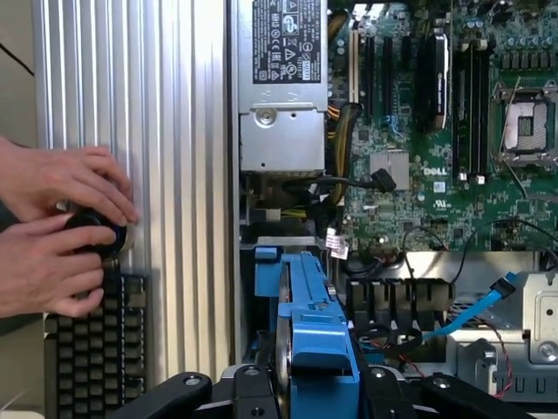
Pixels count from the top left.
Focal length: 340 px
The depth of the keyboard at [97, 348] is forty-one centimetres.
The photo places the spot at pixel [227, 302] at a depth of forty-four centimetres.
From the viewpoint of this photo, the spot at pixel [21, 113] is fifty-four centimetres away.
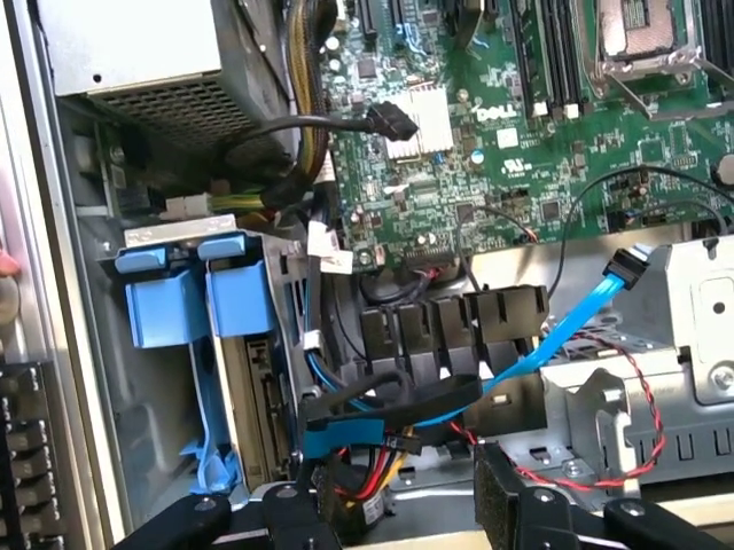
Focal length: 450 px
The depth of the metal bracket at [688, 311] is twenty-three centimetres.
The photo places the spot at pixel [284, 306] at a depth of twenty centimetres.
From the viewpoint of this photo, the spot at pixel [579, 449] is twenty-two centimetres away.
